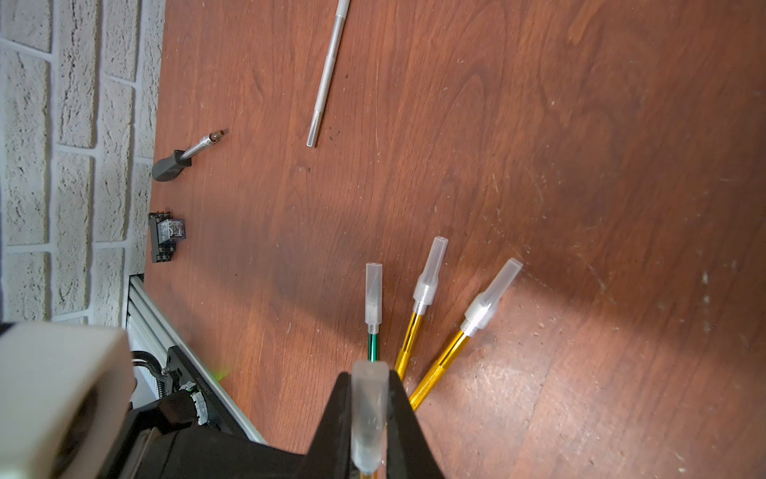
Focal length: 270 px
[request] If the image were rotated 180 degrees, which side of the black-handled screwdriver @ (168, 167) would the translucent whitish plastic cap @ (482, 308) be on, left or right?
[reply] left
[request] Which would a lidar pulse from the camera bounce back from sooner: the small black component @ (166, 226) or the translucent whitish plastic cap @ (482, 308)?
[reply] the translucent whitish plastic cap
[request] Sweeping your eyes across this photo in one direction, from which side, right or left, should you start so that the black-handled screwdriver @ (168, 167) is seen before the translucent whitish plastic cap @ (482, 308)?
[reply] left
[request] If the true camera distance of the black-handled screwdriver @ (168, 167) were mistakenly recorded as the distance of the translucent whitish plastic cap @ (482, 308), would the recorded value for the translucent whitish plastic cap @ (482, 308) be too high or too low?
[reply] too high
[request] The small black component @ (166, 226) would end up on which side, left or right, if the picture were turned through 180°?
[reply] right
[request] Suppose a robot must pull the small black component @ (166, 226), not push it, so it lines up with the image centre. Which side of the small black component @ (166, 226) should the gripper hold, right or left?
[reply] right
